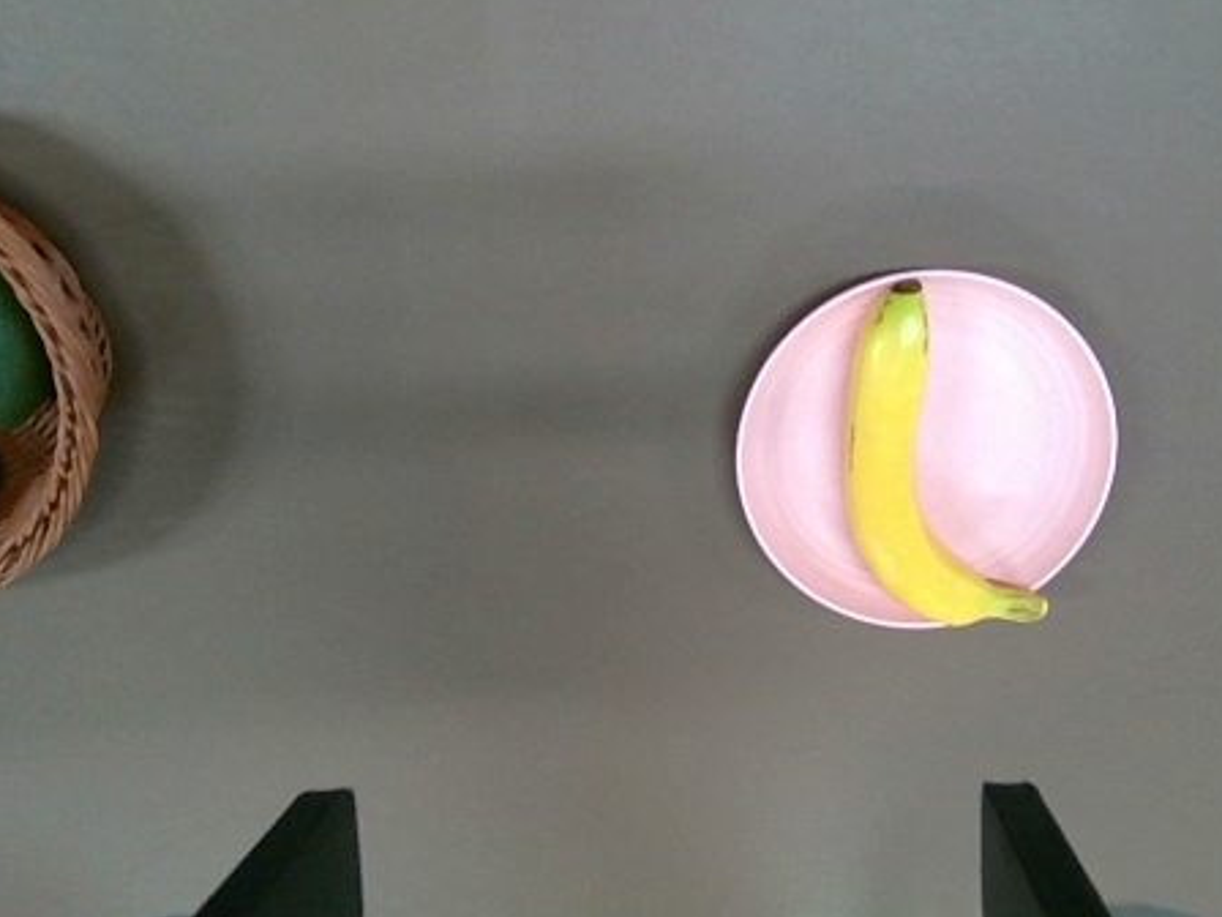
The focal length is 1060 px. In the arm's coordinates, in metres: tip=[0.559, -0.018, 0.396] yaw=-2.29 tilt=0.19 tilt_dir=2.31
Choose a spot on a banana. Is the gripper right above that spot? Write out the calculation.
Banana: pixel (906, 558)
Spot straight below the gripper: (727, 298)
Gap right in the picture: about 0.093 m
Gap up in the picture: about -0.132 m
Picture right, in the arm's axes = (cos(yaw), sin(yaw)) = (cos(-2.29), sin(-2.29)) = (-0.659, -0.752)
Picture up, in the arm's axes = (-sin(yaw), cos(yaw)) = (0.752, -0.659)
Move = gap right * picture right + gap up * picture up = 0.093 * (-0.659, -0.752) + (-0.132) * (0.752, -0.659) = (-0.161, 0.017) m
Target = tip + move = (0.559, -0.018) + (-0.161, 0.017) = (0.398, -0.001) m
Length of the move = sqrt((-0.161)^2 + 0.017^2) = 0.162 m
Lined up (within 0.02 m)? 0.162 >= 0.02, so no
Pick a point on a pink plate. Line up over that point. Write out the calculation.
Pink plate: pixel (1016, 468)
Spot straight below the gripper: (727, 298)
Gap right in the picture: about 0.155 m
Gap up in the picture: about -0.094 m
Picture right, in the arm's axes = (cos(yaw), sin(yaw)) = (cos(-2.29), sin(-2.29)) = (-0.659, -0.752)
Picture up, in the arm's axes = (-sin(yaw), cos(yaw)) = (0.752, -0.659)
Move = gap right * picture right + gap up * picture up = 0.155 * (-0.659, -0.752) + (-0.094) * (0.752, -0.659) = (-0.173, -0.055) m
Target = tip + move = (0.559, -0.018) + (-0.173, -0.055) = (0.386, -0.073) m
Length of the move = sqrt((-0.173)^2 + (-0.055)^2) = 0.182 m
Lined up already (within 0.02 m)? 0.182 >= 0.02, so no
